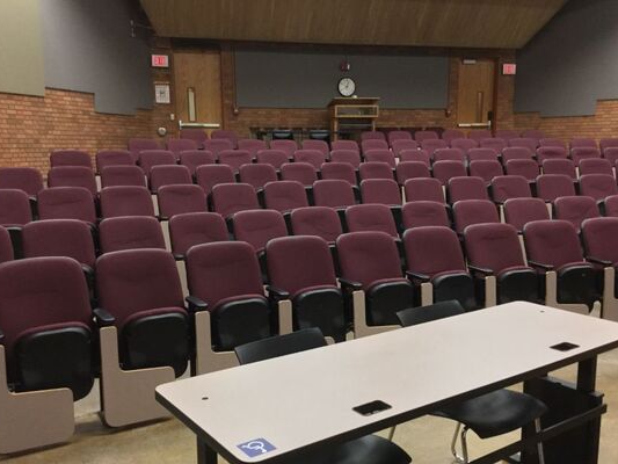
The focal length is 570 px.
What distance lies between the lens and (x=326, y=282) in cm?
349

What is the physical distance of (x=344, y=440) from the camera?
4.41 ft

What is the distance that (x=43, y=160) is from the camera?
7661 millimetres

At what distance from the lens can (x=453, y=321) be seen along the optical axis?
2.22 metres

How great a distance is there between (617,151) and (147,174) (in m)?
6.37

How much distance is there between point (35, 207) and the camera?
495 centimetres

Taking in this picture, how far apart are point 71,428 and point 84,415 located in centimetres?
33

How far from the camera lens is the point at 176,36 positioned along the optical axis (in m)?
10.8

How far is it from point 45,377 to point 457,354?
1.82 meters

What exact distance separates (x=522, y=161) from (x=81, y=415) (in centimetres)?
562

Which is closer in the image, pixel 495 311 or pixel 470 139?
pixel 495 311

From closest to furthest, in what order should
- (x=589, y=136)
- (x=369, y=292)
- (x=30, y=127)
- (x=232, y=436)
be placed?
(x=232, y=436) < (x=369, y=292) < (x=30, y=127) < (x=589, y=136)

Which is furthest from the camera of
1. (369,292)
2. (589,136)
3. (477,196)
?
(589,136)

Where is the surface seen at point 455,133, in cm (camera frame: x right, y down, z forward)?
(273, -183, 1064)

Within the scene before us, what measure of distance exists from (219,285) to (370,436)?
153 cm

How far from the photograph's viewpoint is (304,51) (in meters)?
11.7

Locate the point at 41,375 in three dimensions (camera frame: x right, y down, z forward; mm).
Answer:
(-1188, 636, 2554)

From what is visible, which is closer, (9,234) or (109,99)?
(9,234)

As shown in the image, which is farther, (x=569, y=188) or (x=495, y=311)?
(x=569, y=188)

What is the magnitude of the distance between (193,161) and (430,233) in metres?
3.74

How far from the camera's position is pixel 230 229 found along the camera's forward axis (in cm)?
462

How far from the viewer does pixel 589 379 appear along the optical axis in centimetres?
222

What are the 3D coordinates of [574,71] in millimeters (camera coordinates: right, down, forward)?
(5424, -3280, 11582)
